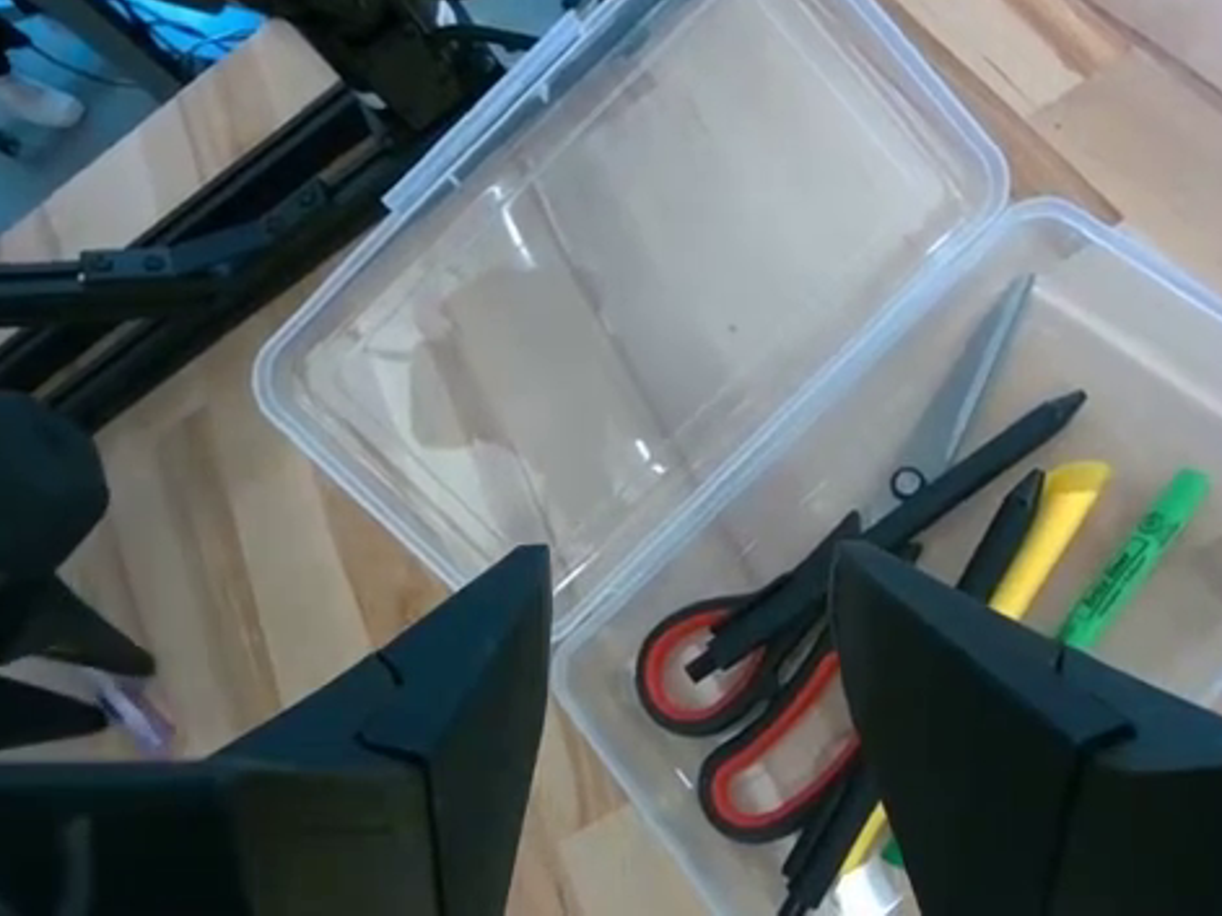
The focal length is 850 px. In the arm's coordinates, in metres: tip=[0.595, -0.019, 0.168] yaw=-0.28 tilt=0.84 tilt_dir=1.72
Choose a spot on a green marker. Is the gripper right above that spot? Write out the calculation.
Green marker: pixel (1127, 574)
Where the gripper would land: (900, 707)
Error right in the picture ≈ 0.066 m
Error up in the picture ≈ 0.032 m
Picture right, in the arm's axes = (cos(yaw), sin(yaw)) = (cos(-0.28), sin(-0.28)) = (0.961, -0.276)
Picture up, in the arm's axes = (-sin(yaw), cos(yaw)) = (0.276, 0.961)
Move = error right × picture right + error up × picture up = 0.066 × (0.961, -0.276) + 0.032 × (0.276, 0.961) = (0.072, 0.013) m
New position = tip + move = (0.595, -0.019) + (0.072, 0.013) = (0.667, -0.006) m
Length of the move = √(0.072² + 0.013²) = 0.073 m
Lined up (within 0.02 m)? 0.073 ≥ 0.02, so no
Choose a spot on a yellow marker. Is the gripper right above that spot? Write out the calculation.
Yellow marker: pixel (1075, 483)
Where the gripper would land: (900, 707)
Error right in the picture ≈ 0.057 m
Error up in the picture ≈ 0.059 m
Picture right, in the arm's axes = (cos(yaw), sin(yaw)) = (cos(-0.28), sin(-0.28)) = (0.961, -0.276)
Picture up, in the arm's axes = (-sin(yaw), cos(yaw)) = (0.276, 0.961)
Move = error right × picture right + error up × picture up = 0.057 × (0.961, -0.276) + 0.059 × (0.276, 0.961) = (0.071, 0.041) m
New position = tip + move = (0.595, -0.019) + (0.071, 0.041) = (0.666, 0.022) m
Length of the move = √(0.071² + 0.041²) = 0.082 m
Lined up (within 0.02 m)? 0.082 ≥ 0.02, so no
